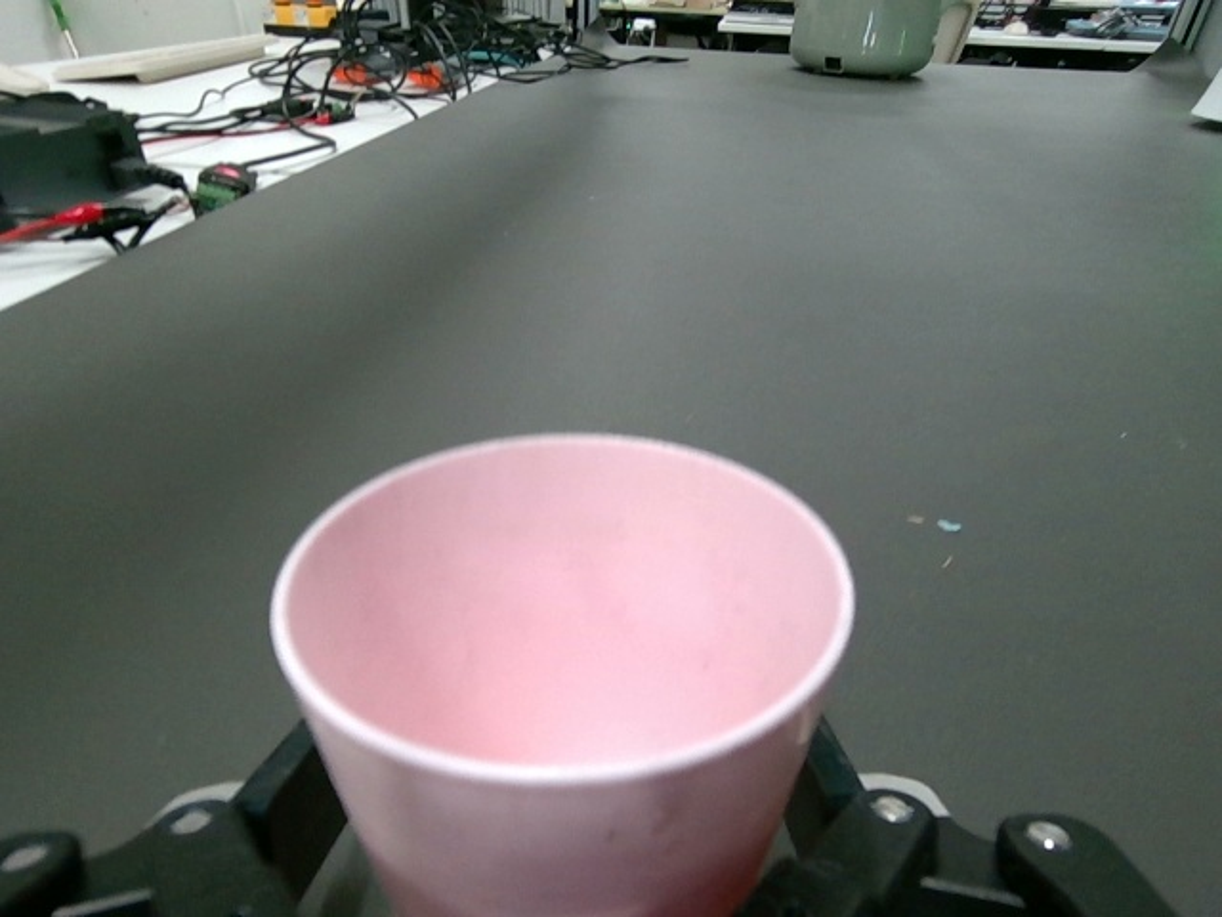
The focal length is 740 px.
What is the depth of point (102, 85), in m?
0.985
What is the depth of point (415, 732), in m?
0.144
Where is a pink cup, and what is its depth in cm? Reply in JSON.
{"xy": [558, 648], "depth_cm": 16.0}
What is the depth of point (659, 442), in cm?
28.1
